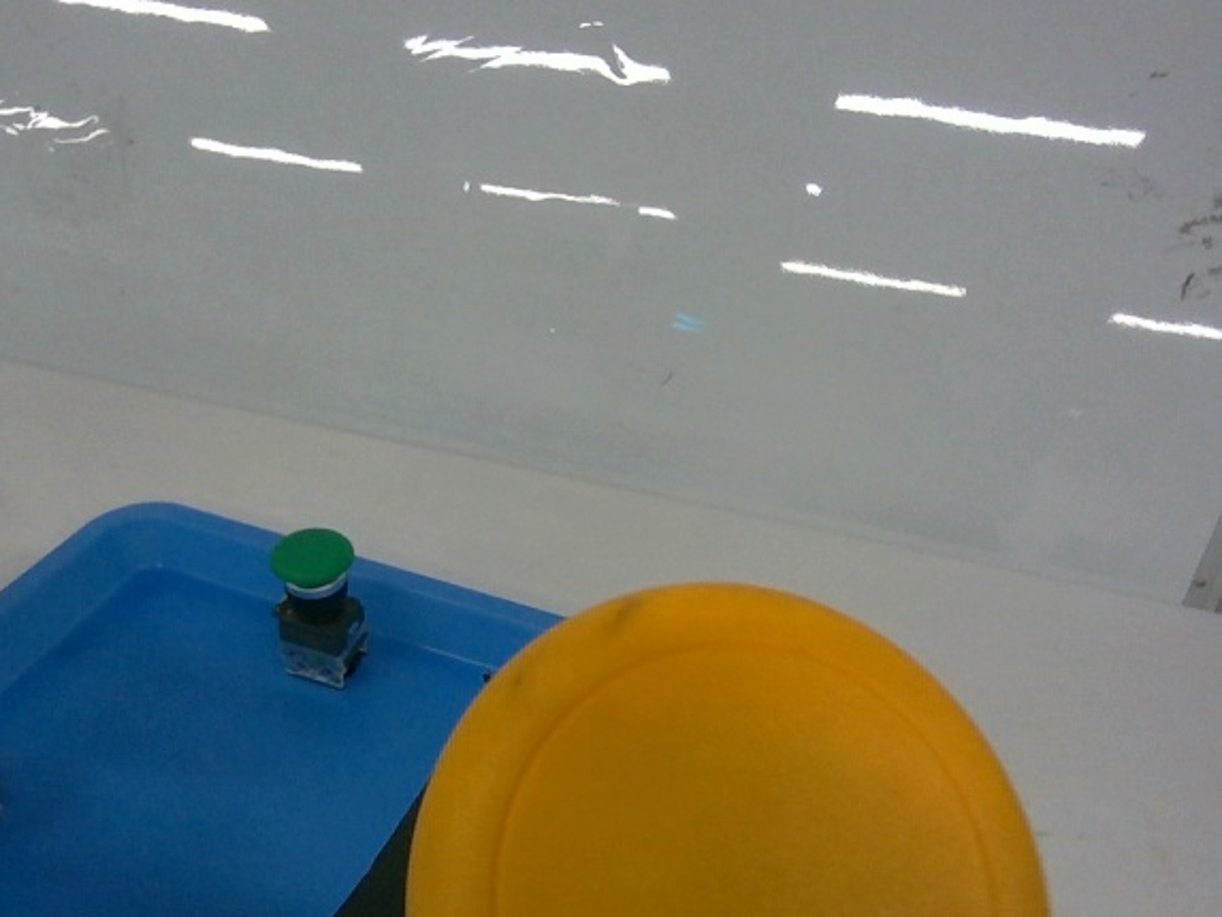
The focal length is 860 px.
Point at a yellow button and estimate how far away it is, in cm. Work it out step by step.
Pixel: (713, 809)
Endpoints: (423, 803), (1016, 803)
Size in the image = 1016 - 423 = 593 px
True size ≈ 4.8 cm
Distance = focal length * true size / size in the image = 860 * 4.8 / 593 = 7.0 cm
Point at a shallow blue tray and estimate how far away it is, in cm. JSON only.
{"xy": [201, 798], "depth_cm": 37.3}
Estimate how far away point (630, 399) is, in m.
0.581
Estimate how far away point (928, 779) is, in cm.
6.8
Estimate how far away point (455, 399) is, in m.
0.611
